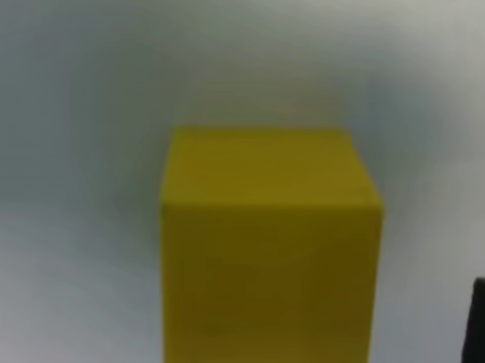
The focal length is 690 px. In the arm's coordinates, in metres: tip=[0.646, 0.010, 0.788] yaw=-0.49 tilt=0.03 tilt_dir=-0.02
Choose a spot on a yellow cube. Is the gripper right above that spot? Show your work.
Yellow cube: at (272, 217)
Where the gripper would land: (230, 301)
Error right in the picture ~ 0.007 m
Error up in the picture ~ 0.016 m
Picture right, in the arm's axes = (cos(yaw), sin(yaw)) = (cos(-0.49), sin(-0.49)) = (0.882, -0.471)
Picture up, in the arm's axes = (-sin(yaw), cos(yaw)) = (0.471, 0.882)
Move = error right * picture right + error up * picture up = 0.007 * (0.882, -0.471) + 0.016 * (0.471, 0.882) = (0.014, 0.011) m
New position = tip + move = (0.646, 0.010) + (0.014, 0.011) = (0.660, 0.021) m
Length of the move = sqrt(0.014**2 + 0.011**2) = 0.018 m
Lined up (within 0.02 m)? 0.018 < 0.02, so yes
